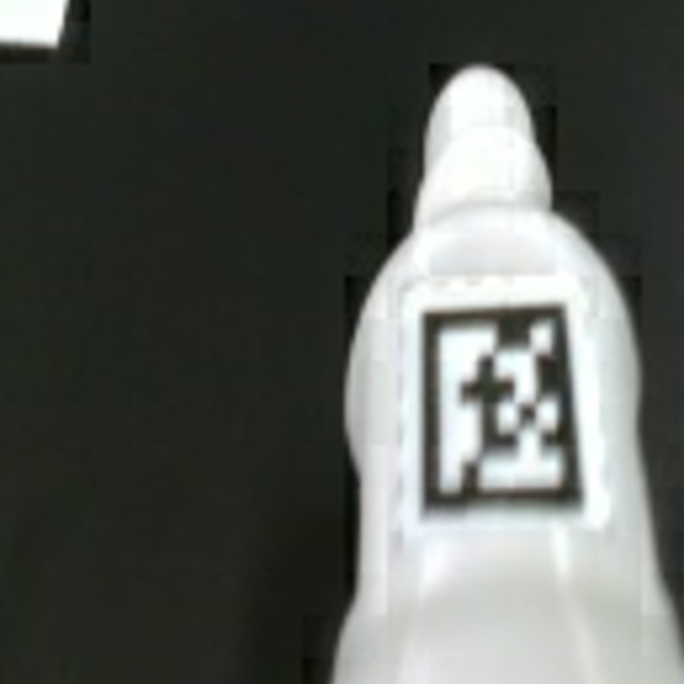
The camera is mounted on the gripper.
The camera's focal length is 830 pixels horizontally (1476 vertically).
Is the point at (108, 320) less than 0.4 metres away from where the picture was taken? yes
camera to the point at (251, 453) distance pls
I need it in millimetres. 153 millimetres
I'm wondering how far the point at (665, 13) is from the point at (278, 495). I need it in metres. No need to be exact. 0.11 metres
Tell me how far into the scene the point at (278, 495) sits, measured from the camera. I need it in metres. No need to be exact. 0.15 metres
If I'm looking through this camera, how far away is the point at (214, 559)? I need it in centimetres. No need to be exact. 15 centimetres
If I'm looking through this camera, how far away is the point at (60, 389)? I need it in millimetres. 160 millimetres
